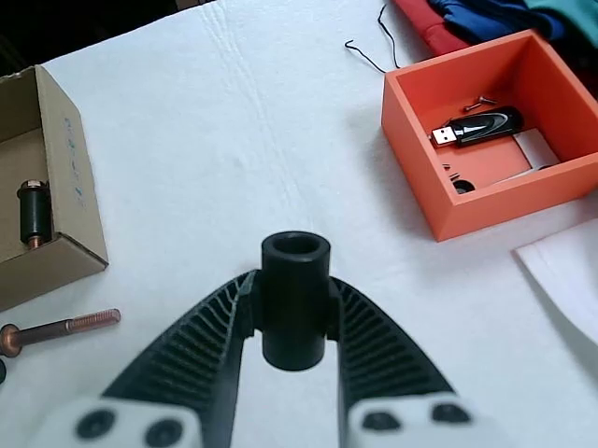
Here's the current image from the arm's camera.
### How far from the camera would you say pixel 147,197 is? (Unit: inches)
12.0

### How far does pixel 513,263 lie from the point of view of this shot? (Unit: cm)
25.2

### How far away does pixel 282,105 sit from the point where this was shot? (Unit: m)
0.328

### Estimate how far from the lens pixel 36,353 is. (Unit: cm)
26.4

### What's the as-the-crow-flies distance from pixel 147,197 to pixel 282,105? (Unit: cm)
12.3

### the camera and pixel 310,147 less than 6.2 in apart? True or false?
False.

